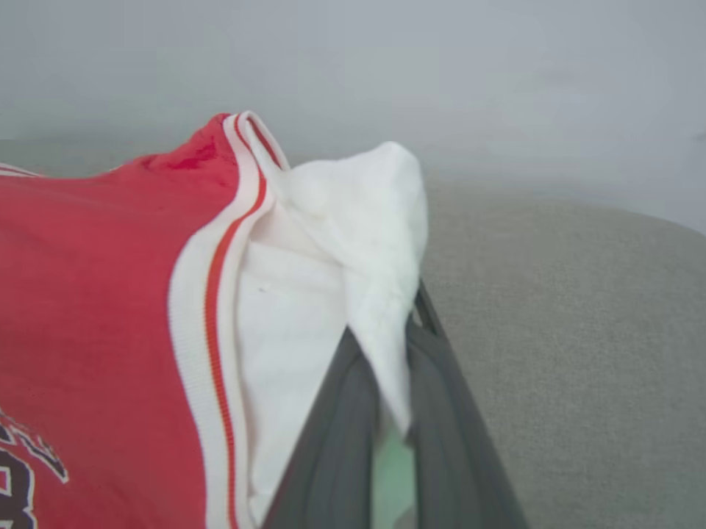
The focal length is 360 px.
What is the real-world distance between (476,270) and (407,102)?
0.265m

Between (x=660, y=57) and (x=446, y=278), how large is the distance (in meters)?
0.343

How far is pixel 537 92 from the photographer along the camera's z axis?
15.94 inches

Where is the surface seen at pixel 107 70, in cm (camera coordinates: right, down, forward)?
(-34.9, -27.6, 52.8)

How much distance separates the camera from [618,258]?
1.025 feet

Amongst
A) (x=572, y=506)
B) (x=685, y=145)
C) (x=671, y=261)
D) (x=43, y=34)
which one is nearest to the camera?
(x=572, y=506)

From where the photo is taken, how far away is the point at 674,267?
30.8 centimetres

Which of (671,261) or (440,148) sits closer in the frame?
(671,261)

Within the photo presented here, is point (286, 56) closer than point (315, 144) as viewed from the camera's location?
Yes

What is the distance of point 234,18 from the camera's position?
1.401 feet

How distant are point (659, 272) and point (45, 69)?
2.740ft

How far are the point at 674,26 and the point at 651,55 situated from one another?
0.103 feet

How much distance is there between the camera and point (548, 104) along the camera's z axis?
0.412 m

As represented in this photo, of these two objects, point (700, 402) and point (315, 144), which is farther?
point (315, 144)

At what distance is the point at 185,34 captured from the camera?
17.99 inches

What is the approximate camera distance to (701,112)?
1.204ft

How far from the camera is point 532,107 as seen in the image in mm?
420

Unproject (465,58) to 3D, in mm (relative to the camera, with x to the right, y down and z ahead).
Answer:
(129, -238, 396)

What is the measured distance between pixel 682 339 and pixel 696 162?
31.2cm

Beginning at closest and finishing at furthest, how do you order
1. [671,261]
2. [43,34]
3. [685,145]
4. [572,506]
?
[572,506]
[671,261]
[685,145]
[43,34]

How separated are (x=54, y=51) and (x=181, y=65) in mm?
198

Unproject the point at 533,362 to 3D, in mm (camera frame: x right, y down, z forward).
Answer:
(136, 74, 257)

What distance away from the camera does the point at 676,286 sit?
0.958ft
